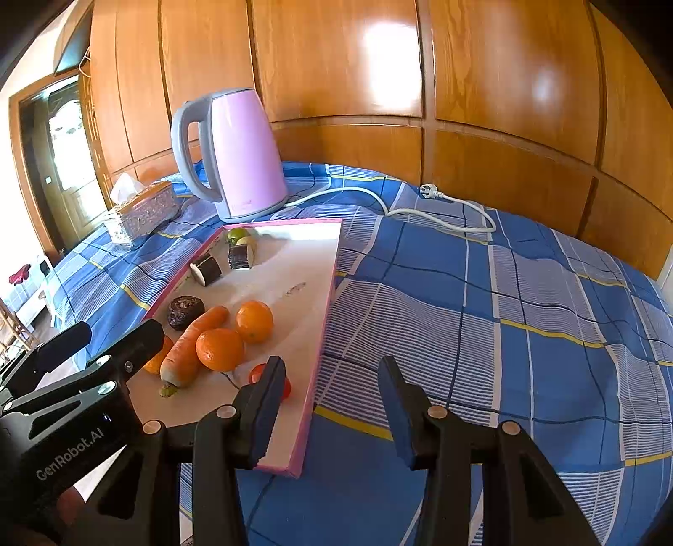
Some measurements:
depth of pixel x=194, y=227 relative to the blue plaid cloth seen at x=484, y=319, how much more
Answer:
0.215 m
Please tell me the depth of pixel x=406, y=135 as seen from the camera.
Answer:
0.431 m
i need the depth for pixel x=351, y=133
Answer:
0.470 m
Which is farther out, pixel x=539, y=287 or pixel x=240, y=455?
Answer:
pixel x=539, y=287
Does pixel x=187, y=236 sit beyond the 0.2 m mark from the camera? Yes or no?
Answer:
yes
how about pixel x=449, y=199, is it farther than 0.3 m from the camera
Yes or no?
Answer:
yes
